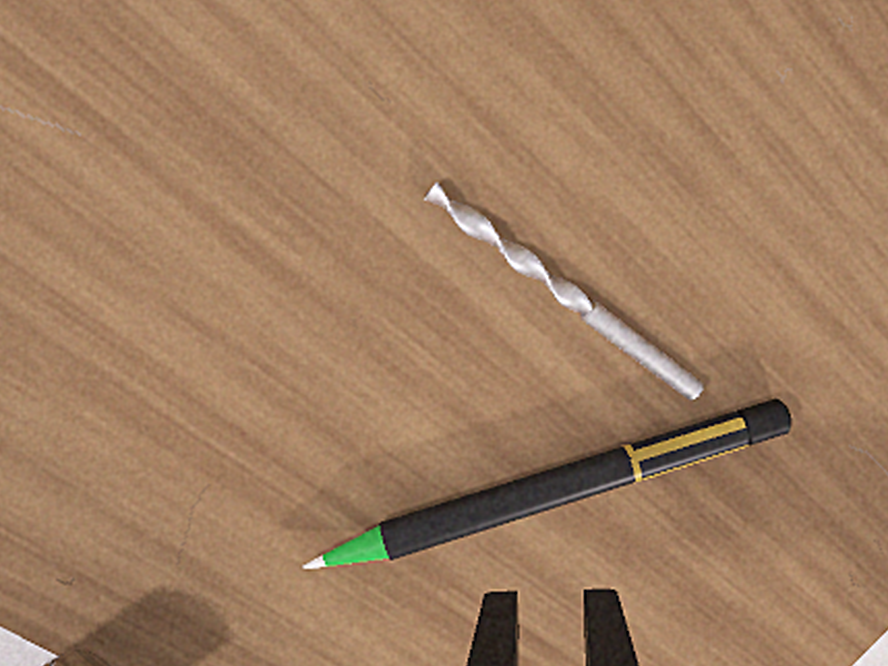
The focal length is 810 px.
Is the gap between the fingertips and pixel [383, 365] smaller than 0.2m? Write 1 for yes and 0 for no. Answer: 1
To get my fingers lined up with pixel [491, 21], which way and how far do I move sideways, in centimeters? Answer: Left: 1.0cm.
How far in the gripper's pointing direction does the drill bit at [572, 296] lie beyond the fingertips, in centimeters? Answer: 6.4cm.
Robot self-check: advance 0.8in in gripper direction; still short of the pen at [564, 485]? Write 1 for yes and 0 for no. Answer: 1
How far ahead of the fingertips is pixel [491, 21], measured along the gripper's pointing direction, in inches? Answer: 2.9in.
